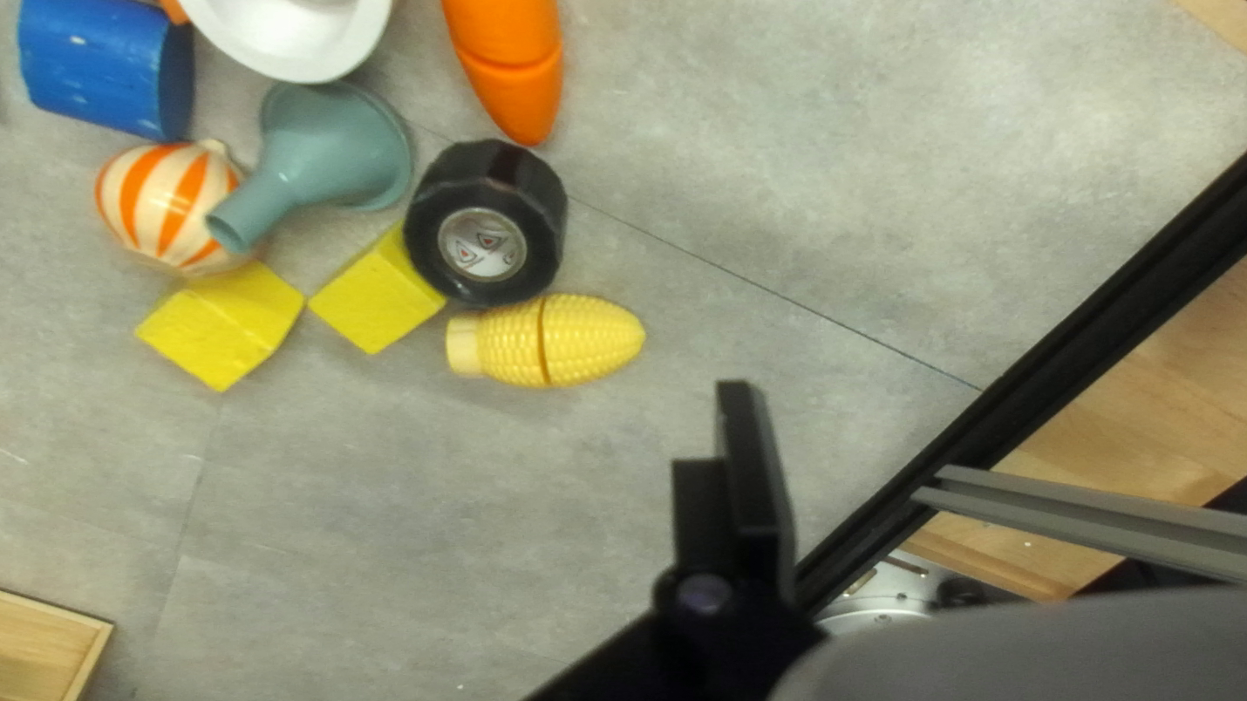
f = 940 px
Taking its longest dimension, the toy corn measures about 3 in.
